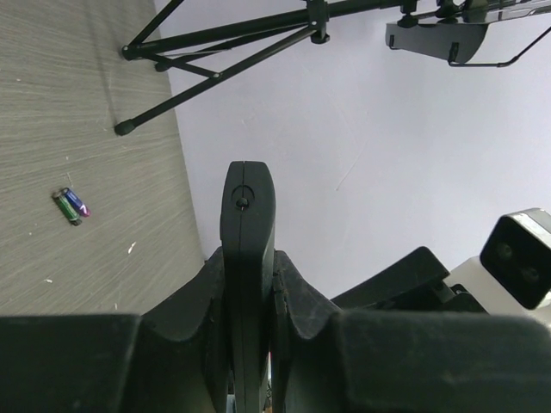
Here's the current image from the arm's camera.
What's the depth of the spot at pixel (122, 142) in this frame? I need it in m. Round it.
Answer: 0.53 metres
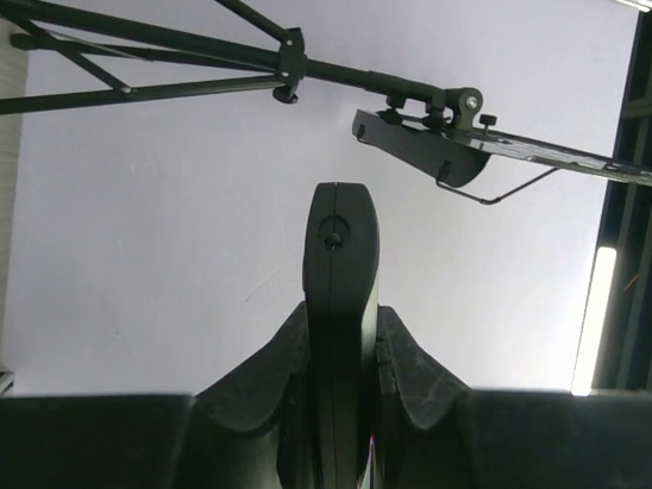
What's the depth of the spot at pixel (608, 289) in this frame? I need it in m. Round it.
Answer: 2.30 metres
